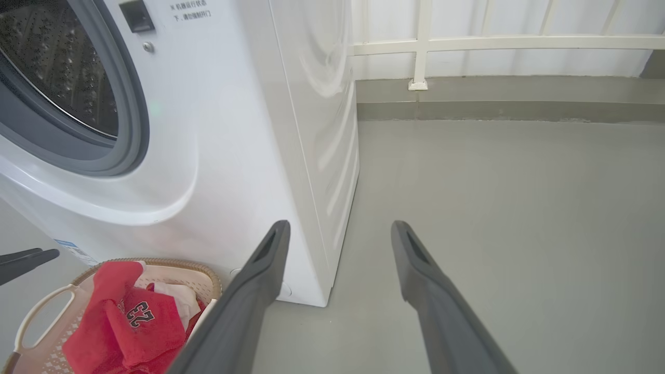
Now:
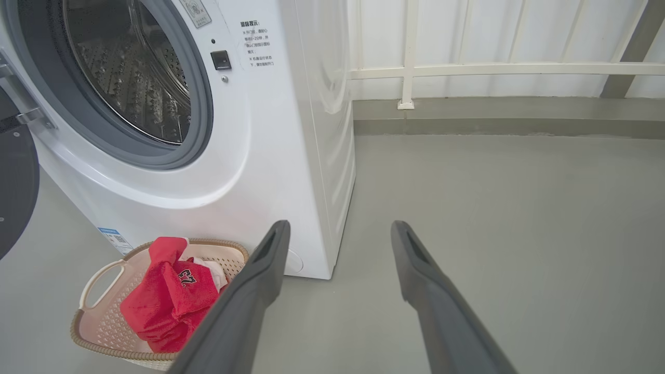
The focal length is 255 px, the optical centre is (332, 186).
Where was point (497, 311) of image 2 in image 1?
[539, 357]
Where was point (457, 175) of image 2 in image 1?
[479, 170]
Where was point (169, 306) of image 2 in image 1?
[118, 354]
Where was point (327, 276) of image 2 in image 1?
[322, 303]
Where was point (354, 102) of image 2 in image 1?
[358, 82]
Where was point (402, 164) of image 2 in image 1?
[414, 155]
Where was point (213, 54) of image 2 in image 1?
[124, 7]
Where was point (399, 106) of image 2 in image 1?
[410, 86]
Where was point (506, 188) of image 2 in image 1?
[539, 187]
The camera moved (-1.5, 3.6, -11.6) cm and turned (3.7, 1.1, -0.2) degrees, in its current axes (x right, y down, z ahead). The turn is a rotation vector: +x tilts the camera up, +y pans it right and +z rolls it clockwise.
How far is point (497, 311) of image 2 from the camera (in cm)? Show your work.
In image 1: (539, 357)
Lens distortion: too large to triangulate
Depth by eye ~ 43.7 cm
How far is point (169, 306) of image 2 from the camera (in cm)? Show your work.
In image 1: (118, 354)
Lens distortion: too large to triangulate
Depth by eye ~ 40.6 cm
